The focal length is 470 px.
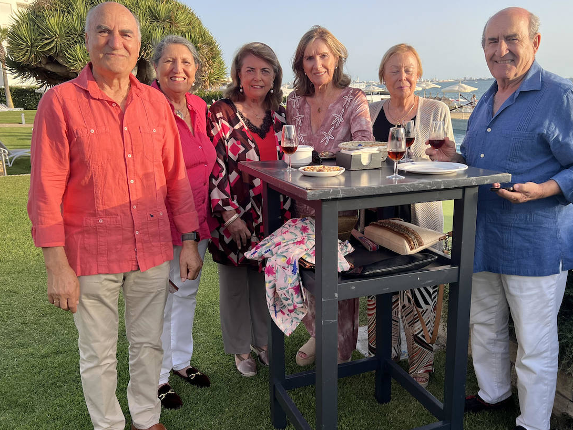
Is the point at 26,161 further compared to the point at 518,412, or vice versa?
the point at 26,161

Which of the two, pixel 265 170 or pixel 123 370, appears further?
pixel 123 370

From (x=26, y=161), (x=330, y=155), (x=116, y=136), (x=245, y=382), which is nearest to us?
(x=116, y=136)

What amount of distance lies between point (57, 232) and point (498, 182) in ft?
6.36

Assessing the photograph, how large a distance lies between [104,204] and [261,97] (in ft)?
4.22

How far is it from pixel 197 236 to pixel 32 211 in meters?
0.98

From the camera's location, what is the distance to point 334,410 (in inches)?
80.1

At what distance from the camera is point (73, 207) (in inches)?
86.0

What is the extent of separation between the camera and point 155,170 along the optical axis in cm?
234

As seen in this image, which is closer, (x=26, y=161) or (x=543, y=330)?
(x=543, y=330)

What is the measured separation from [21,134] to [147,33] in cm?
1574

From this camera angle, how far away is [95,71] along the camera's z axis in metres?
2.18

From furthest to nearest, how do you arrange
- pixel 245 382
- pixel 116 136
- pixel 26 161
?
pixel 26 161 > pixel 245 382 > pixel 116 136

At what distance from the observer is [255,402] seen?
9.70ft

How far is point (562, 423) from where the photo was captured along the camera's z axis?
2.55 metres

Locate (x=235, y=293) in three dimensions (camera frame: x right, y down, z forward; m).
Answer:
(-0.35, 0.54, 3.26)

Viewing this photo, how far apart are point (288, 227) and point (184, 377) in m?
1.60

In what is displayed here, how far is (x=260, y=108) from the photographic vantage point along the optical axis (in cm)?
306

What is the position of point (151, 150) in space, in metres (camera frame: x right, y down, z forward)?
(-0.65, -0.31, 2.32)

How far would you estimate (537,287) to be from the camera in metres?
2.27

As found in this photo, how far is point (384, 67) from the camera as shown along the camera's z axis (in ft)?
10.8

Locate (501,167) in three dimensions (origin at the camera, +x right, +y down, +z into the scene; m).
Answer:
(1.06, -0.23, 2.28)

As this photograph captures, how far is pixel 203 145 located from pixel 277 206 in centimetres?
73
